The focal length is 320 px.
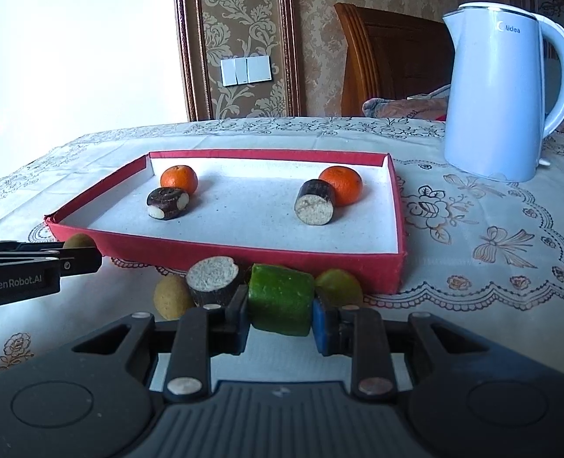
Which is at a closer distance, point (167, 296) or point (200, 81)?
point (167, 296)

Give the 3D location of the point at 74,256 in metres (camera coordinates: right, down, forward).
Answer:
(-0.132, 0.019, 0.178)

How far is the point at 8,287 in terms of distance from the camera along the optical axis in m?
0.118

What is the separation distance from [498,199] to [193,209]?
333 mm

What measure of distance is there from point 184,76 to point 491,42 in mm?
853

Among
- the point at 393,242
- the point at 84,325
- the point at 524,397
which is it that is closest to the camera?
the point at 524,397

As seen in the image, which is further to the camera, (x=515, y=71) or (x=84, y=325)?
(x=515, y=71)

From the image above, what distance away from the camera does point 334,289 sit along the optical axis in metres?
0.178

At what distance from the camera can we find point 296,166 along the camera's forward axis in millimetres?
371

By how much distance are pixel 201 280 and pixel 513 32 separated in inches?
16.82

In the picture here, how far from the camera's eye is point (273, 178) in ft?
1.240

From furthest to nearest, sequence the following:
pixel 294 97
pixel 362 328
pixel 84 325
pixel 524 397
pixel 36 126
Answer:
pixel 294 97, pixel 36 126, pixel 84 325, pixel 362 328, pixel 524 397

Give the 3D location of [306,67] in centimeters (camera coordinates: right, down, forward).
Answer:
(9.6, -61.7, 113.6)

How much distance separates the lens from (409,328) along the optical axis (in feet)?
0.280

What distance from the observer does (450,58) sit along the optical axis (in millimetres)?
1395

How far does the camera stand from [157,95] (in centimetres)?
90.8

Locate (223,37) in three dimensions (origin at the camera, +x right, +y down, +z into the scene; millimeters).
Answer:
(-186, -607, 896)

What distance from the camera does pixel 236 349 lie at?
0.318 feet

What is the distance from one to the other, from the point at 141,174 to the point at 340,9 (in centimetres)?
111.3

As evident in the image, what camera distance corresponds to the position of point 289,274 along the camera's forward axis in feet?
0.439

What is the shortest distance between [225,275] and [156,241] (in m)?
0.069

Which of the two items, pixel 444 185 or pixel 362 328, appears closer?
pixel 362 328

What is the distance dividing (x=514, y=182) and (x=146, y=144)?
0.635m
